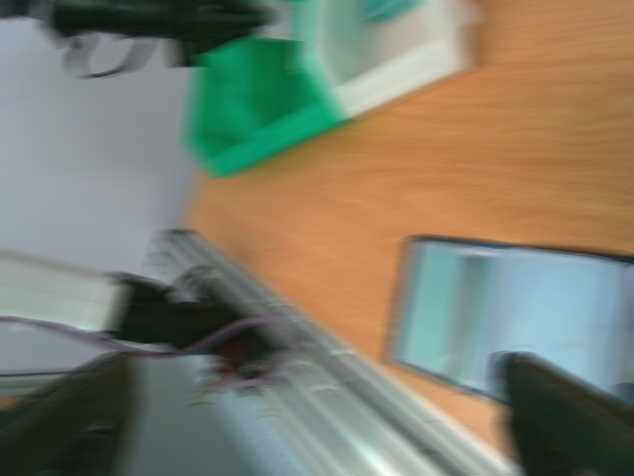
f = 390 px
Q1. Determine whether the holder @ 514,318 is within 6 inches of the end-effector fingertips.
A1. no

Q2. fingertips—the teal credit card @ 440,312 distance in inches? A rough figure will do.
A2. 8

